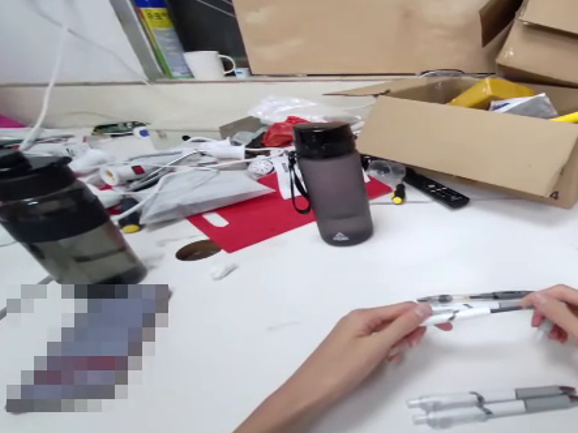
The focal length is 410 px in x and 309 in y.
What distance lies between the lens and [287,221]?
28.17 inches

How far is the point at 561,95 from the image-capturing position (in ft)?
2.228

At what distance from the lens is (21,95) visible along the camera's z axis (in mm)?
1440

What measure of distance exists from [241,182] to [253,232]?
138 mm

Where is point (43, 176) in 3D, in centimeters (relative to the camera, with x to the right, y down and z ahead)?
(-22.0, -5.8, 53.8)

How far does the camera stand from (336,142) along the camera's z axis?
501 millimetres

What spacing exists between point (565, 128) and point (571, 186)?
131mm

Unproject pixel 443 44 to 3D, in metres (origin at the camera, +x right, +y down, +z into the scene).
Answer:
(0.377, -0.606, 0.986)

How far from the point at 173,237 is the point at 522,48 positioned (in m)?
0.737

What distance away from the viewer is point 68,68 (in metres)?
1.234

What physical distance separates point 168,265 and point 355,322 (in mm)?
354

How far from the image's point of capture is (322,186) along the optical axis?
551 mm

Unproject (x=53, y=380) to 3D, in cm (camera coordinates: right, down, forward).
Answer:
(-18.9, 19.2, 51.6)

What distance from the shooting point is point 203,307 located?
0.575 m

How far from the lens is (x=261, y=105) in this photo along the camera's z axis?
1.093m

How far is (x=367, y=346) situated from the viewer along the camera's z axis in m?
0.354
